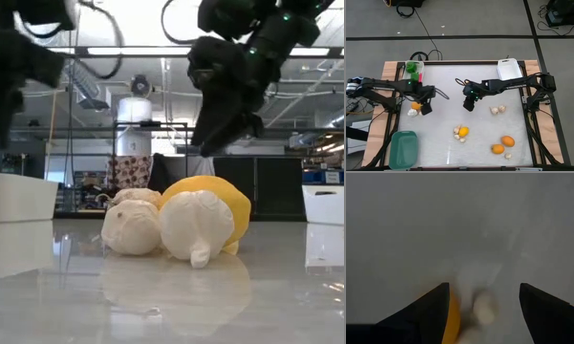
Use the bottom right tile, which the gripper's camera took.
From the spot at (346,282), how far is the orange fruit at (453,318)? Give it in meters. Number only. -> 0.141
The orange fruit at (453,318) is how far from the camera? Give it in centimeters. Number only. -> 19.1
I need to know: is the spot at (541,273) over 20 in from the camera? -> No.
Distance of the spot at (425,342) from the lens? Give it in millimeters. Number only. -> 64
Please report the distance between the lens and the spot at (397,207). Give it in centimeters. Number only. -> 19.9
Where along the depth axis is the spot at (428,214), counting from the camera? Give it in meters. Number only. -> 0.200
